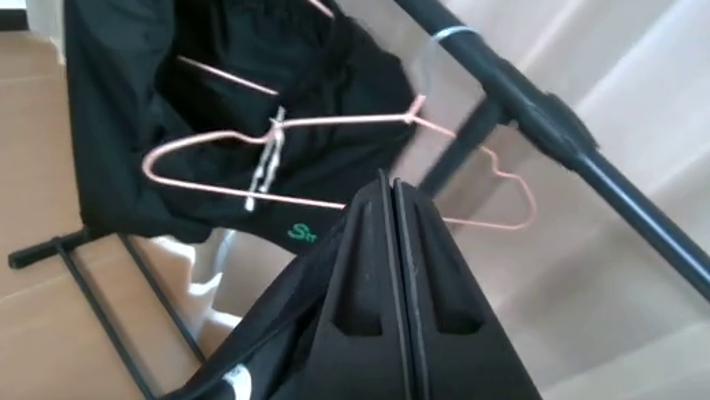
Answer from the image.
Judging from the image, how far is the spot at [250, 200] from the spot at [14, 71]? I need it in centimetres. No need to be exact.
145

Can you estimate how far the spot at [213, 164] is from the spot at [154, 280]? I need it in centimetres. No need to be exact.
89

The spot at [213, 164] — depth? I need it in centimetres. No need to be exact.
56

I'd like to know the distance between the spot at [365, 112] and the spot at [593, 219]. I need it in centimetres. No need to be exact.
31

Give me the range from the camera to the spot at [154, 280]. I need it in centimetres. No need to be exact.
129

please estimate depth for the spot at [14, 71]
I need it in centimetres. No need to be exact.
154

